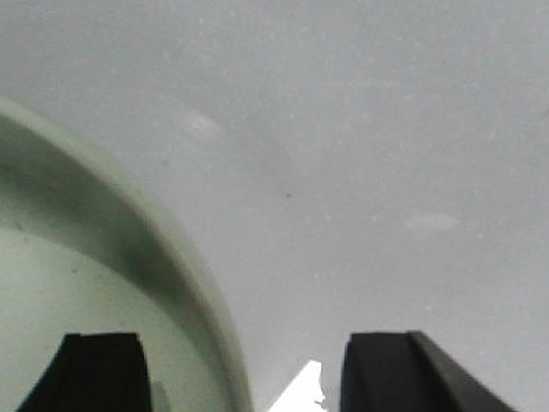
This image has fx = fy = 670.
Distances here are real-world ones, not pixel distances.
1. Next, the distance between the point at (364, 84) and the point at (431, 164). No need to be exact. Reply in plain English.
The actual distance between the point at (364, 84) and the point at (431, 164) is close to 1 in.
2. How far is the point at (106, 100) from where the picture was taken? No need to be exact. Reply in plain English.
Looking through the camera, the point at (106, 100) is about 6 in away.
3. what depth is the point at (475, 197) at
No need to be exact. Reply in plain English.
The distance between the lens and the point at (475, 197) is 6 in.
4. Distance of the point at (286, 91) from the lens? No need to be exact. Reply in plain English.
The depth of the point at (286, 91) is 6 in.
5. Are the camera and the point at (431, 164) separated by more than 10 in? Reply YES or NO.
NO
6. How much is the distance from the point at (151, 142) to the point at (456, 135)? No need to be exact. Reply in plain English.
Taking depth into account, the point at (151, 142) and the point at (456, 135) are 3 in apart.
7. Length of the straight line joining the point at (475, 197) and the point at (286, 91)? No need to be exact. Reply in plain English.
As the crow flies, the point at (475, 197) to the point at (286, 91) is 2 in.
